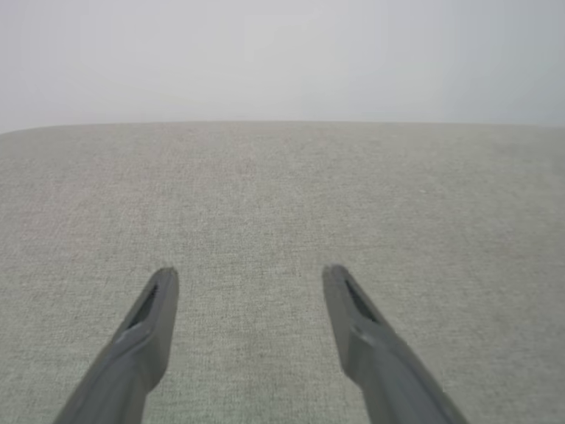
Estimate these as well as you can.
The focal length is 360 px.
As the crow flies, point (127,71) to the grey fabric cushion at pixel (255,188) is 355 mm.
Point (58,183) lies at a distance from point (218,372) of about 220 mm.
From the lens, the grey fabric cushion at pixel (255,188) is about 280 mm away.
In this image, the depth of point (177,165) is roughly 310 mm.
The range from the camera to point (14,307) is 188 mm.
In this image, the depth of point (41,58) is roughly 479 mm.
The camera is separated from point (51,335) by 175 mm.
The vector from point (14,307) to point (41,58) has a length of 438 mm.
